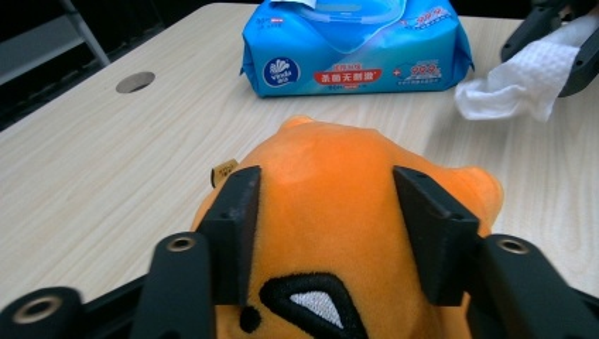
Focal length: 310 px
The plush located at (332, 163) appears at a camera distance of 99 mm.
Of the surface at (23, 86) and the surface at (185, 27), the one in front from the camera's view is the surface at (185, 27).
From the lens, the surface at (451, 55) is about 265 mm away.
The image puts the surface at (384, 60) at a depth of 268 mm.
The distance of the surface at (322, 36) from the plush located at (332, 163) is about 206 mm.
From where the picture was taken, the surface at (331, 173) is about 96 mm away.
